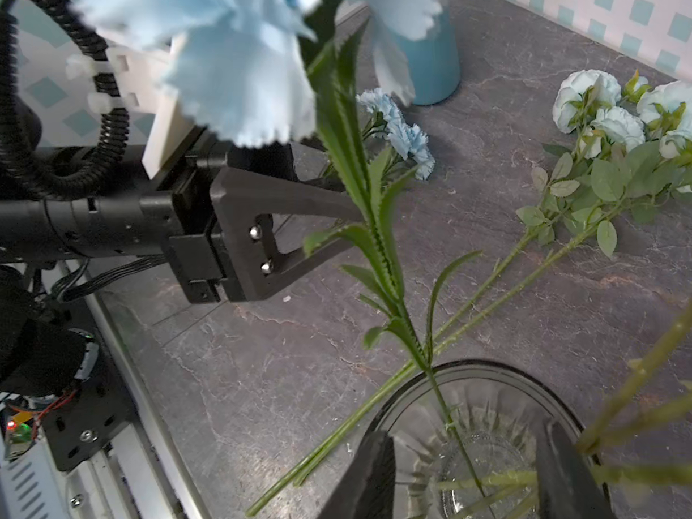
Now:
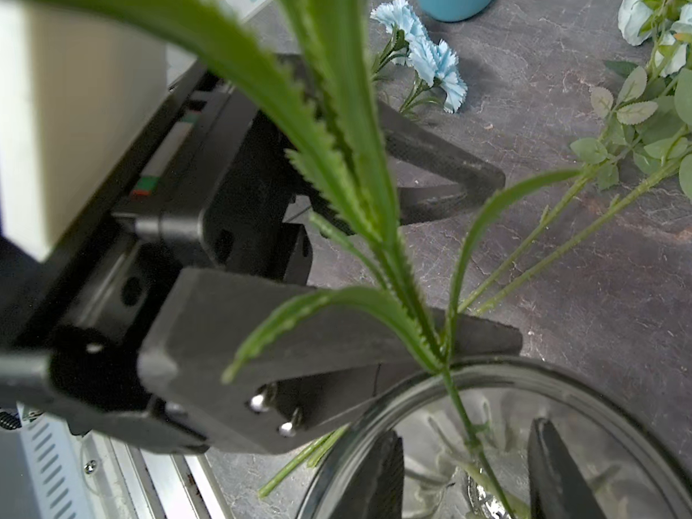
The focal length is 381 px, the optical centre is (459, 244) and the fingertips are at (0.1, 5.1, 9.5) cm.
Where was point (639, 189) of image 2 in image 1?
[568, 246]
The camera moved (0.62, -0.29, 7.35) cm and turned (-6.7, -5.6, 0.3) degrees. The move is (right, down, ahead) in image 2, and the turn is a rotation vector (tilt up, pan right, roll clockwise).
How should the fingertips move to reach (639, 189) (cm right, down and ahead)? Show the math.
Match in image 1: (568, 246)
Lens distortion: small
Without the rotation = (568, 246) rotated by (6.7, 5.6, -0.3) degrees = (610, 200)
Shift in x = 610 − 639 = -29 px
Pixels from centre = 610 − 459 = 151 px
Depth = (focal length × move right − pixels from centre × move ahead) / shift = (381 × 0.62 − 151 × 7.35) / (-29) = (236.22 − 1109.85) / (-29) = -873.63 / (-29) = 30.1 cm
Right of the camera ≈ 14.3 cm
Down from the camera ≈ -4.1 cm
From the fingertips = (right, down, depth) − fingertips = (14.3, -4.1, 30.1) − (0.1, 5.1, 9.5) = (14.2, -9.2, 20.6) cm
If I closed now, would that point be between the fingertips? no
